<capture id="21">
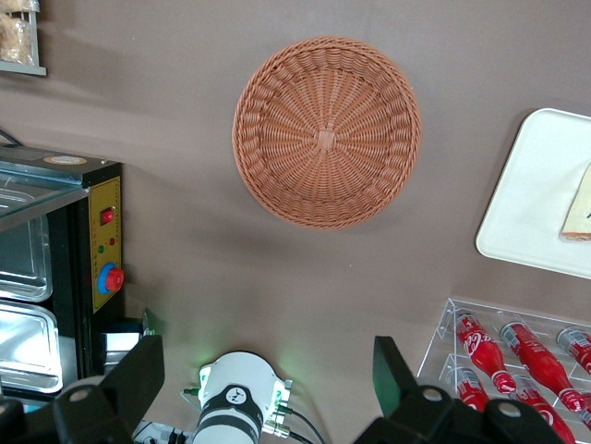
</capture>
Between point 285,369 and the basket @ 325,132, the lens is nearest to the basket @ 325,132.
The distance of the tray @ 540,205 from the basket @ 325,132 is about 39.9 cm.
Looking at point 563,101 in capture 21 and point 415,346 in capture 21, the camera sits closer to point 563,101 in capture 21.
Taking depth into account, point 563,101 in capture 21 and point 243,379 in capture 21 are 73.7 cm apart.
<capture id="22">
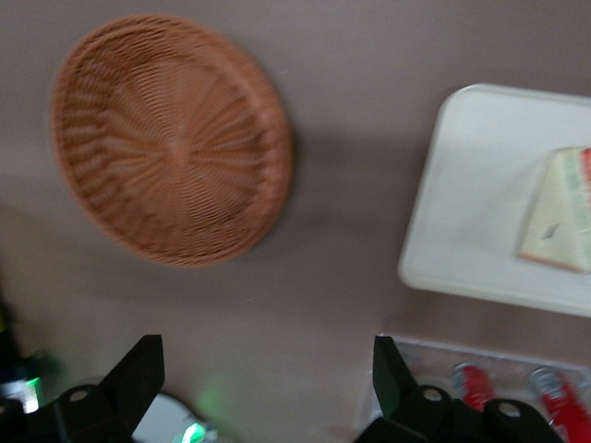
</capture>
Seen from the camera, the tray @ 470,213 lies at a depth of 45.4 cm.
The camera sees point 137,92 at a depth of 43.6 cm.
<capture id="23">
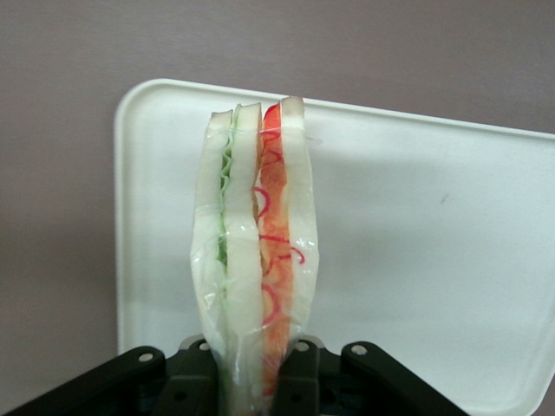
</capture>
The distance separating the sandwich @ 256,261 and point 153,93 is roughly 16.5 cm.
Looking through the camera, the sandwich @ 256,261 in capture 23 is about 11.5 cm away.
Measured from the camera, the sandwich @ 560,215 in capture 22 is 44.1 cm away.
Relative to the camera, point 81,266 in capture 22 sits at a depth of 57.6 cm.
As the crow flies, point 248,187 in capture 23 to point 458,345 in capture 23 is 27.7 cm.
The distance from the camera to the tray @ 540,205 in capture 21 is 62.5 cm.
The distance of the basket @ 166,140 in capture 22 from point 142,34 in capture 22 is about 12.1 cm.
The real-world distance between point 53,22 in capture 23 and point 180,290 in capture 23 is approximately 20.4 cm.
